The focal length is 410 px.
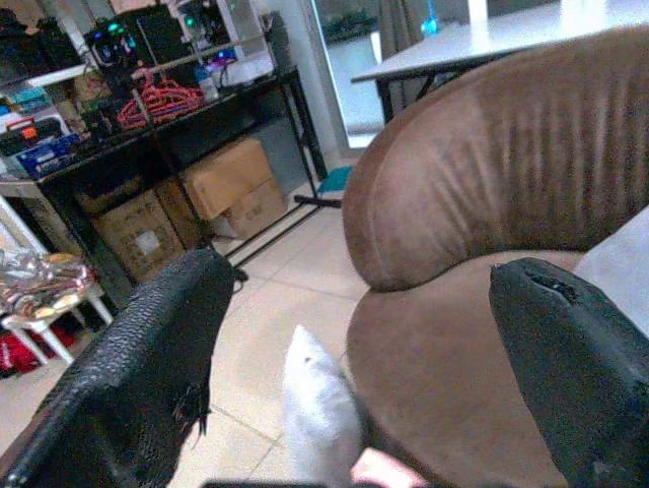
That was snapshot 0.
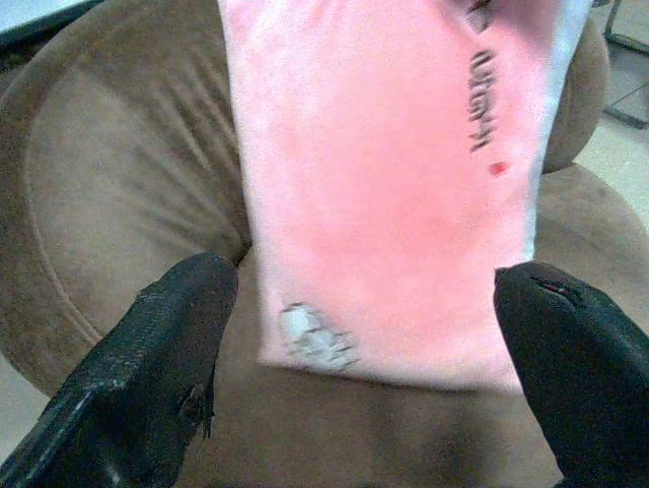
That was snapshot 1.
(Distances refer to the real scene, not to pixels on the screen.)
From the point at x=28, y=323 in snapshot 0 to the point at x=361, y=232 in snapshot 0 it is 134.4 centimetres.
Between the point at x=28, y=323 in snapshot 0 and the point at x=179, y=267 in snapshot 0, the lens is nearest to the point at x=179, y=267 in snapshot 0.
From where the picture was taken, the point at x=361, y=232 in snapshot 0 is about 80.5 centimetres away.
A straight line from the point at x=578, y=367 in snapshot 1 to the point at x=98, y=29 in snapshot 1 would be 64.9 centimetres long.
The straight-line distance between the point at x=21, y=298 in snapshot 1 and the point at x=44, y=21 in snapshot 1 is 44.5 centimetres.
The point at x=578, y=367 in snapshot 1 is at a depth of 7.3 centimetres.
